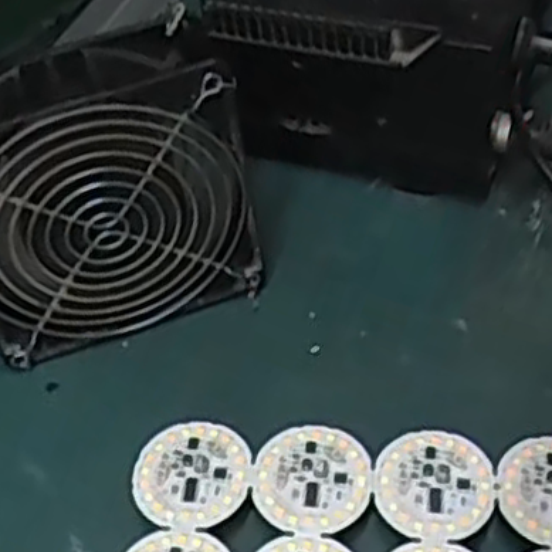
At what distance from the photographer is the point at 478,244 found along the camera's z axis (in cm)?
44.9

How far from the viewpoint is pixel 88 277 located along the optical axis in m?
0.400

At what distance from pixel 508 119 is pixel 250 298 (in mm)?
141

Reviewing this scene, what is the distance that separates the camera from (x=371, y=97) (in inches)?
17.27

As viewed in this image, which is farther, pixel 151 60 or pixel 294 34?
pixel 294 34

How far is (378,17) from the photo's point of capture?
419 mm

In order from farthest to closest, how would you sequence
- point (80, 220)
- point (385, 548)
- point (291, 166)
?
point (291, 166) → point (80, 220) → point (385, 548)

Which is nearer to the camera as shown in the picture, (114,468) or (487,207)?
(114,468)

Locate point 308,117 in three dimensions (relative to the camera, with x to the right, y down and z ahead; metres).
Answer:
(0.016, -0.075, 0.461)

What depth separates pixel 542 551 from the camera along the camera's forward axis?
1.088ft

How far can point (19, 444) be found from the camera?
15.70 inches

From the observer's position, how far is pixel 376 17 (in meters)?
0.419

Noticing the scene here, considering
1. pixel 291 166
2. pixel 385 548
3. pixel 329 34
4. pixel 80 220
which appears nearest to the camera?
pixel 385 548

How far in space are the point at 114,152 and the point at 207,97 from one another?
40 mm

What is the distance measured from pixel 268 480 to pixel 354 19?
20.1 cm

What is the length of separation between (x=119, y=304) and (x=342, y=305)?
0.319 ft

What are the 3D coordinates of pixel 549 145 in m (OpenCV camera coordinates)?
(0.124, -0.059, 0.436)

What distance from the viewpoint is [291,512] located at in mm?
348

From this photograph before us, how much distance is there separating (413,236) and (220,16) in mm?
134

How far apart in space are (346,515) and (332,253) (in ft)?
0.459

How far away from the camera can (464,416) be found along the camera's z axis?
15.39 inches

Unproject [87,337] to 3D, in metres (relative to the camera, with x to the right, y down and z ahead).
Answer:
(-0.081, 0.026, 0.420)

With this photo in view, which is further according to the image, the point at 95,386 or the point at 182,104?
the point at 95,386
